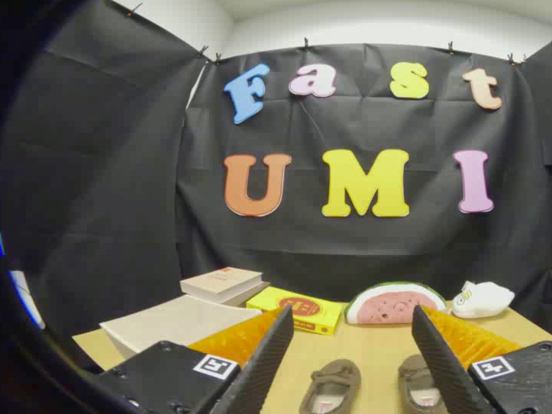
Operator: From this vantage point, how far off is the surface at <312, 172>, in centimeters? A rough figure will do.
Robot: Maybe 101 cm.
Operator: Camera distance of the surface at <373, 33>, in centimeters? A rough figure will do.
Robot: Roughly 97 cm.
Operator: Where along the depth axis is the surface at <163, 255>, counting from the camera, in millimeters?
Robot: I'd say 1104 mm.
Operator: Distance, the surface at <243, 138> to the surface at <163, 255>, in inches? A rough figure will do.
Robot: Around 30 in.
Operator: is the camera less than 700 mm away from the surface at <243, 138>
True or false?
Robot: false
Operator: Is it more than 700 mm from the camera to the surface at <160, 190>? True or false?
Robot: true
